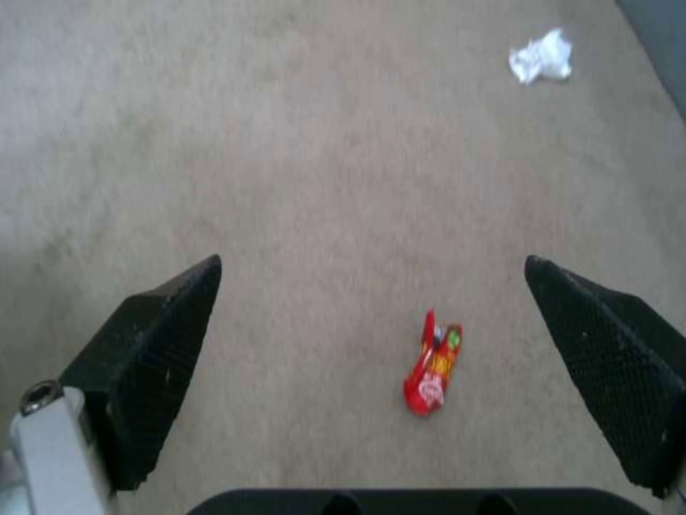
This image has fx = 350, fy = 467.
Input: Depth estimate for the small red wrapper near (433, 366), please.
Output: Roughly 30.2 centimetres.
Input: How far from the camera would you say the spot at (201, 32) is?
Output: 49.3 centimetres from the camera.
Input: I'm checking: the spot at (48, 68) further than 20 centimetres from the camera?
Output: yes
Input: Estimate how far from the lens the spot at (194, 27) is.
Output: Roughly 49.9 centimetres from the viewpoint.
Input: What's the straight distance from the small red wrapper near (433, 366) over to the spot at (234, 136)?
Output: Somewhere around 29.2 centimetres.
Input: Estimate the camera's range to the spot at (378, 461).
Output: I'd estimate 27.6 centimetres.
